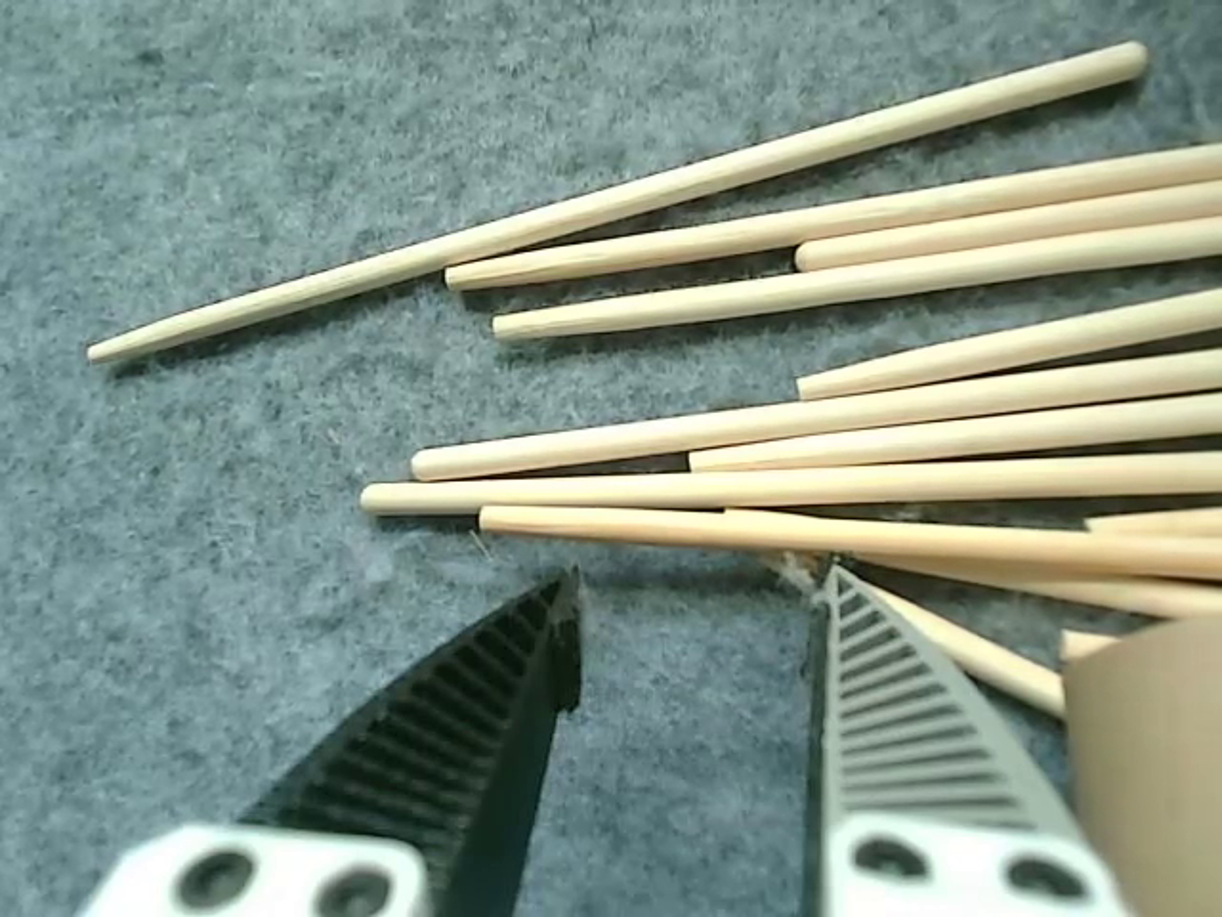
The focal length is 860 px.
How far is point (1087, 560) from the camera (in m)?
0.122
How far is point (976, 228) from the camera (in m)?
0.133
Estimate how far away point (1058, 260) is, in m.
0.129
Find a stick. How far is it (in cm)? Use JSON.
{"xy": [1114, 65], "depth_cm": 13.2}
